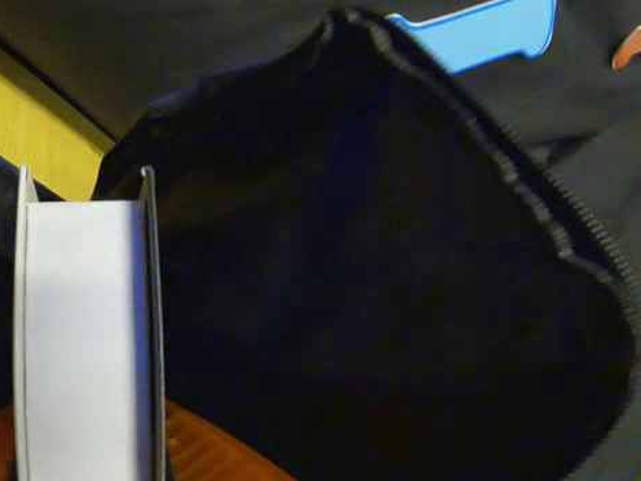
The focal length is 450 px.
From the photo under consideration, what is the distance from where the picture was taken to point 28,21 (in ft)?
0.832

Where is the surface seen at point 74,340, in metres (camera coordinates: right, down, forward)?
(-0.058, 0.029, 0.093)

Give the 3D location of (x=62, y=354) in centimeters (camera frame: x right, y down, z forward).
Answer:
(-6.0, 3.3, 9.0)

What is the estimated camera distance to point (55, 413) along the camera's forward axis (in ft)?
0.274

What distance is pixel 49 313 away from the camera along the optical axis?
9.2 cm

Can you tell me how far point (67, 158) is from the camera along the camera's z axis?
40.5 cm

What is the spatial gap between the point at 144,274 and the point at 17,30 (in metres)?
0.322

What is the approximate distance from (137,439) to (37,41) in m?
0.364

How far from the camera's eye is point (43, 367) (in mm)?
87

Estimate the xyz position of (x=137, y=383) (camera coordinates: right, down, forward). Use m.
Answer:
(-0.042, 0.041, 0.097)

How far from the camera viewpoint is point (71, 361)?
9.0 centimetres

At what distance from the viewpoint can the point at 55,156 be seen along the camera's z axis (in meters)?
0.382

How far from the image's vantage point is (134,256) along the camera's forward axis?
4.31 inches

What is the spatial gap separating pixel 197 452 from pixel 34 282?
0.069 m

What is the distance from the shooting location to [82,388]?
0.089 meters
